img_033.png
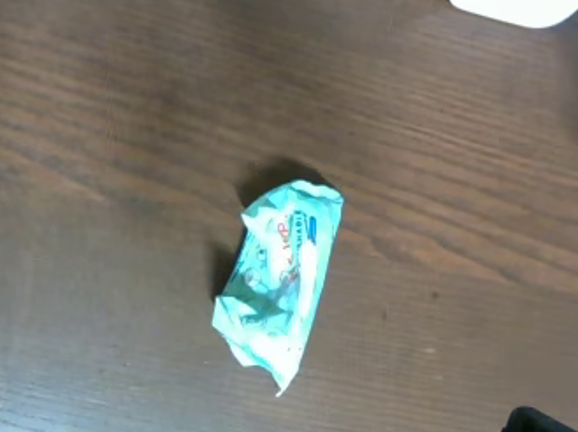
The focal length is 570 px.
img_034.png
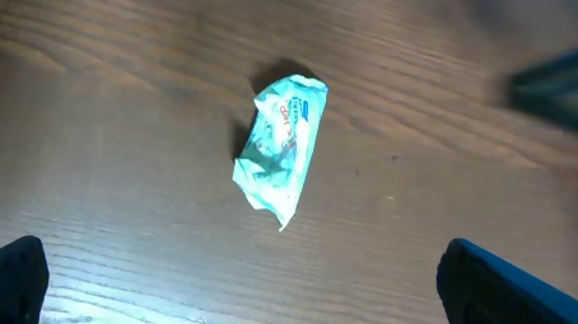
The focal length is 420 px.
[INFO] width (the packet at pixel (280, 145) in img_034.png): 5.1cm.
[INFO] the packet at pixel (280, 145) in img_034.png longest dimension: 11.3cm.
